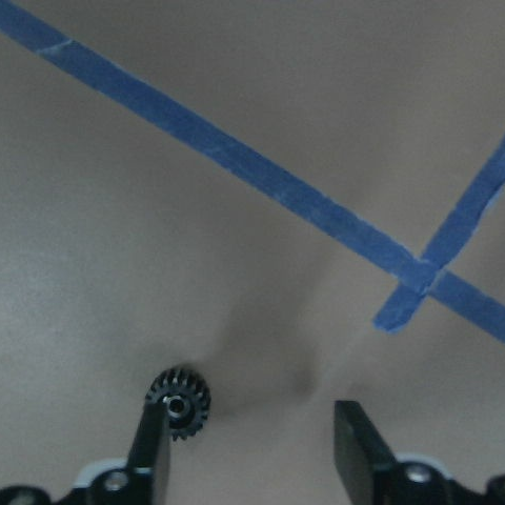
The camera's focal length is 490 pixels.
Operator: With depth held fixed, what translation aligns the gripper with the small black bearing gear in m?
Robot: left: 0.023m, up: 0.012m
